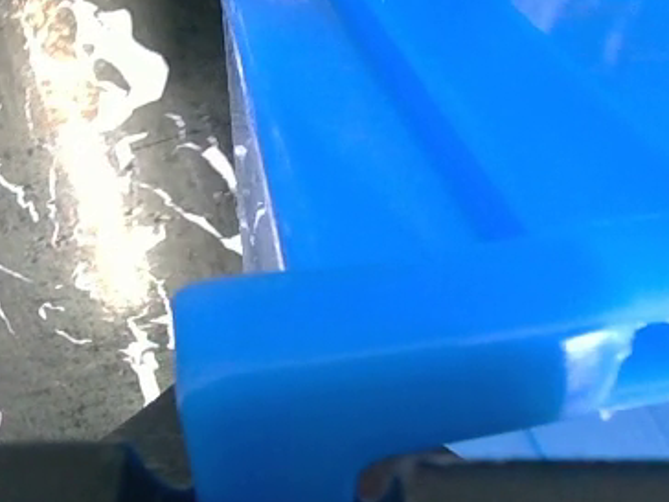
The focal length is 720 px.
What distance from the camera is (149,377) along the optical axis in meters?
0.28

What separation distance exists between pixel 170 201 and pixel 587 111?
0.603ft

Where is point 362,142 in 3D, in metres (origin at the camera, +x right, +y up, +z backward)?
(0.003, 0.013, -0.085)

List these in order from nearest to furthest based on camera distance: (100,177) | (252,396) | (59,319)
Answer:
(252,396), (100,177), (59,319)

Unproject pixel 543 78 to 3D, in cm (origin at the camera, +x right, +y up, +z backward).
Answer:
(2.6, 2.2, -9.0)

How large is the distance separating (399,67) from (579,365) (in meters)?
0.05

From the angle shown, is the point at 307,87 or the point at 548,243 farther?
the point at 307,87

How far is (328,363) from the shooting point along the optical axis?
53 mm

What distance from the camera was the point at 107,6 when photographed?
0.21 m

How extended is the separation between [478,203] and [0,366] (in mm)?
237

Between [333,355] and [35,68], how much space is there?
0.20 m

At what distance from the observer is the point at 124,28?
0.711ft

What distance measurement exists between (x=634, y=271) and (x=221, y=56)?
0.19m

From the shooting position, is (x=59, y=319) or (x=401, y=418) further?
(x=59, y=319)

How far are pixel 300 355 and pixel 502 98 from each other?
4.7cm

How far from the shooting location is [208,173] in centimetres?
24.4

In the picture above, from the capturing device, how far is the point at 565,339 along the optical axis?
56 mm

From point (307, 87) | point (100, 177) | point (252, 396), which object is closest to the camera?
point (252, 396)

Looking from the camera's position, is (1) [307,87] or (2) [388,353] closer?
(2) [388,353]

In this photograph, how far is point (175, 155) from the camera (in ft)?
0.78

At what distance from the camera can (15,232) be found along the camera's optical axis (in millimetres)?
238

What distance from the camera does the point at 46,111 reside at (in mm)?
223

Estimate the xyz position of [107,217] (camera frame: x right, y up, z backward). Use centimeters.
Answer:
(-7.8, 1.1, -24.3)
